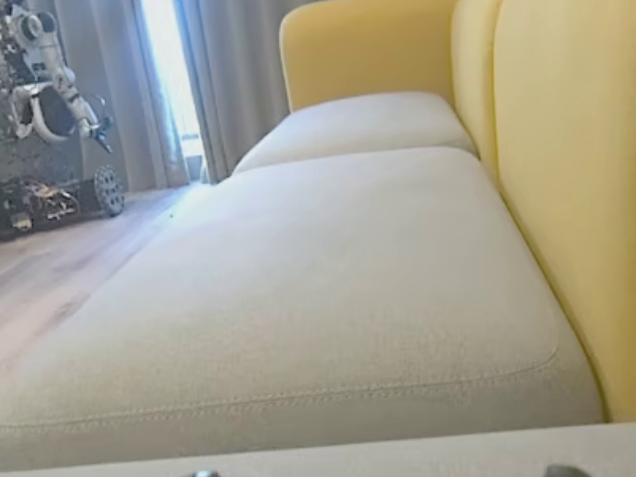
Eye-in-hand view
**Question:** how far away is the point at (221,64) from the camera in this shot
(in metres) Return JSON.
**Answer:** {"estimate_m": 3.90}

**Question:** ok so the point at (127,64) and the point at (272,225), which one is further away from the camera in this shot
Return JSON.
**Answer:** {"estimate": "point at (127,64)"}

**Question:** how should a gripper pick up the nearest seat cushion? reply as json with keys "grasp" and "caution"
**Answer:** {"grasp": "pinch the front edge near the seam and lift gently", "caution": "it's soft and bulky, so go slow and don't snag the fabric"}

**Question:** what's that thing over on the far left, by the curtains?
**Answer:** a robot arm on a wheeled base

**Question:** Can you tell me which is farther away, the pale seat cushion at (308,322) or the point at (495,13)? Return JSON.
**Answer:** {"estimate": "point at (495,13)"}

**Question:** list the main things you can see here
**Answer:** sofa, seat cushions, curtains, window, wheeled robot, floor

